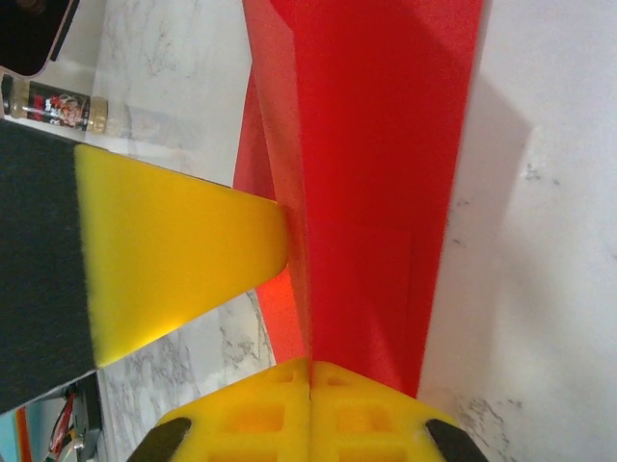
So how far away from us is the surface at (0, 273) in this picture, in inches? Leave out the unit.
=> 2.3
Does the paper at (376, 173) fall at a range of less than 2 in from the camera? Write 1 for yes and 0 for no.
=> 0
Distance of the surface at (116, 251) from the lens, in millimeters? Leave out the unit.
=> 60
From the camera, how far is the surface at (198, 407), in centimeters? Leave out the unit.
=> 6.7
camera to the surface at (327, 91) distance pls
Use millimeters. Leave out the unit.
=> 102
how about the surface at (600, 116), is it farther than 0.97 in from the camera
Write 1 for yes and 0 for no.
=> 1
